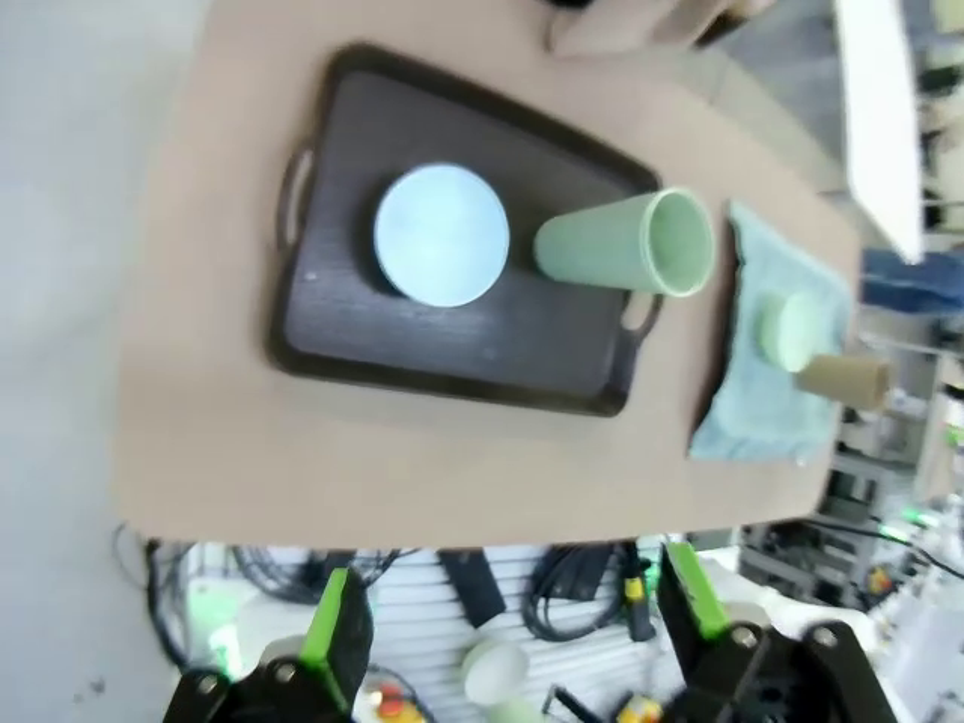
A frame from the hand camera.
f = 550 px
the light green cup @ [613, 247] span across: 3 inches
